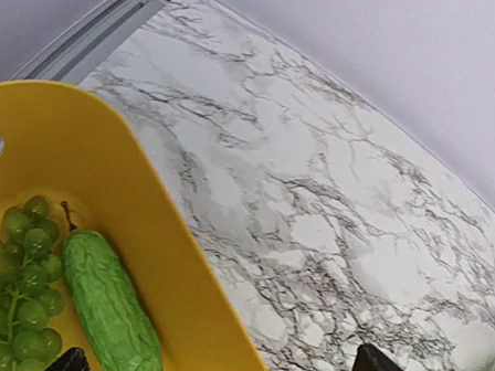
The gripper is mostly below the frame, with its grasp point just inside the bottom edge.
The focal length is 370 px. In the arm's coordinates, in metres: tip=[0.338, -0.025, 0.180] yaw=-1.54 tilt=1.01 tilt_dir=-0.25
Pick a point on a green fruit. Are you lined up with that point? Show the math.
Green fruit: at (38, 205)
Spot straight below the gripper: (134, 366)
Error right in the picture ≈ -0.073 m
Error up in the picture ≈ 0.103 m
Picture right, in the arm's axes = (cos(yaw), sin(yaw)) = (cos(-1.54), sin(-1.54)) = (0.031, -1.000)
Picture up, in the arm's axes = (-sin(yaw), cos(yaw)) = (1.000, 0.031)
Move = error right · picture right + error up · picture up = -0.073 · (0.031, -1.000) + 0.103 · (1.000, 0.031) = (0.101, 0.076) m
Target = tip + move = (0.338, -0.025) + (0.101, 0.076) = (0.439, 0.051) m
Length of the move = √(0.101² + 0.076²) = 0.126 m
Lined up (within 0.02 m)? 0.126 ≥ 0.02, so no
